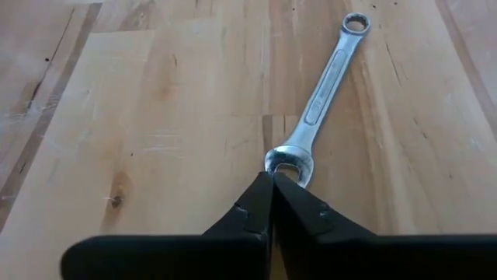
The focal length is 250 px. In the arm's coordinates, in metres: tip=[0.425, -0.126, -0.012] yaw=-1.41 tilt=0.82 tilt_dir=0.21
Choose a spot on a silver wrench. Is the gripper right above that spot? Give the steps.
Silver wrench: at (292, 154)
Where the gripper would land: (273, 189)
Gap right in the image ≈ 0.010 m
Gap up in the image ≈ 0.017 m
Image right, in the arm's axes = (cos(yaw), sin(yaw)) = (cos(-1.41), sin(-1.41)) = (0.160, -0.987)
Image up, in the arm's axes = (-sin(yaw), cos(yaw)) = (0.987, 0.160)
Move = gap right × image right + gap up × image up = 0.010 × (0.160, -0.987) + 0.017 × (0.987, 0.160) = (0.018, -0.007) m
New position = tip + move = (0.425, -0.126) + (0.018, -0.007) = (0.443, -0.133) m
Length of the move = √(0.018² + (-0.007)²) = 0.019 m
Lined up (within 0.02 m)? 0.019 < 0.02, so yes
